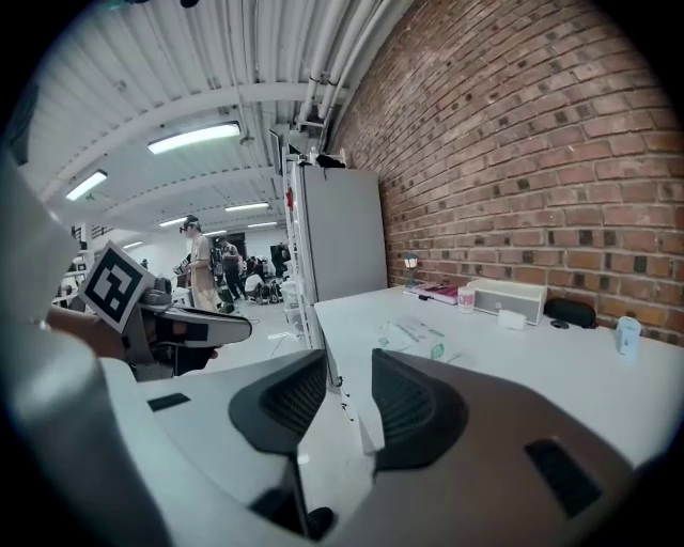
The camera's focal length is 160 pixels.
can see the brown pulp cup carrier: false
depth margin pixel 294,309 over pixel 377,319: 104.3 cm
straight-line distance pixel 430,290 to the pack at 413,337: 41.3 cm
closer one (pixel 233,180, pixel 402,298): pixel 402,298
